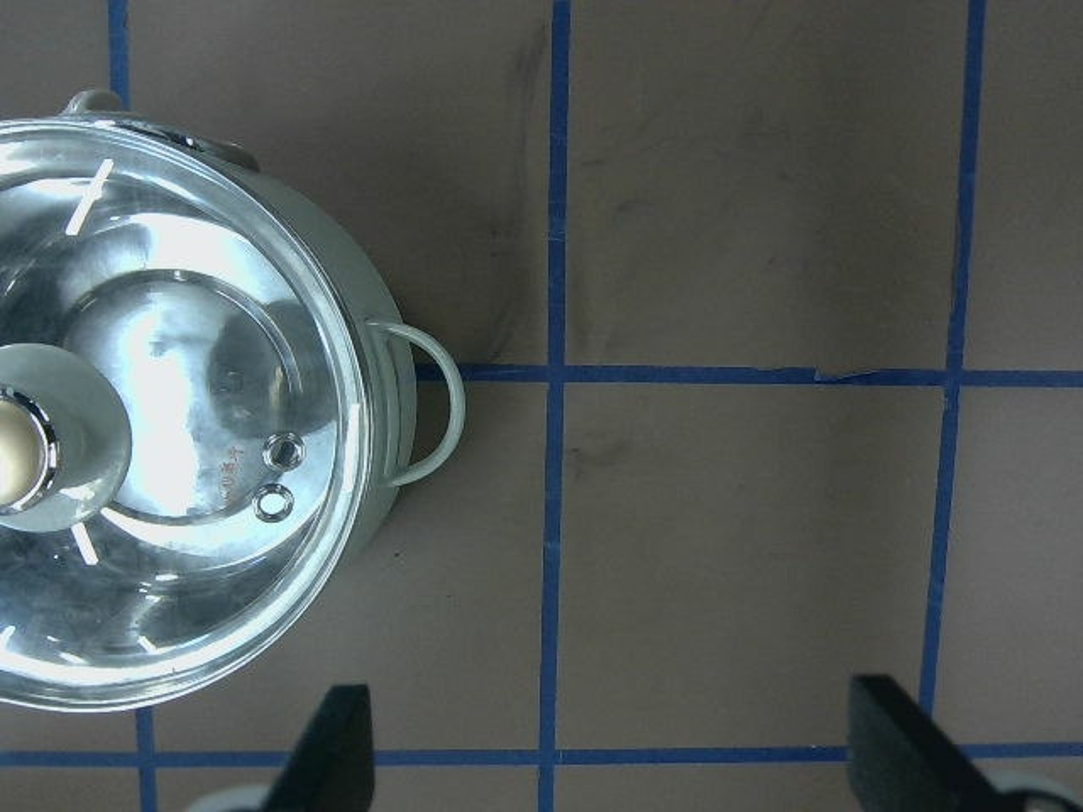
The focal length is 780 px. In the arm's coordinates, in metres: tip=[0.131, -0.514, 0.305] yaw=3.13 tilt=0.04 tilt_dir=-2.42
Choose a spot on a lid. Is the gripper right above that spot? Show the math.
Lid: at (144, 266)
Where the gripper would land: (550, 469)
Offset right in the picture ≈ -0.201 m
Offset up in the picture ≈ 0.118 m
Picture right, in the arm's axes = (cos(yaw), sin(yaw)) = (cos(3.13), sin(3.13)) = (-1.000, 0.012)
Picture up, in the arm's axes = (-sin(yaw), cos(yaw)) = (-0.012, -1.000)
Move = offset right · picture right + offset up · picture up = -0.201 · (-1.000, 0.012) + 0.118 · (-0.012, -1.000) = (0.200, -0.120) m
Target = tip + move = (0.131, -0.514) + (0.200, -0.120) = (0.331, -0.634) m
Length of the move = √(0.200² + (-0.120)²) = 0.233 m
Lined up (within 0.02 m)? 0.233 ≥ 0.02, so no
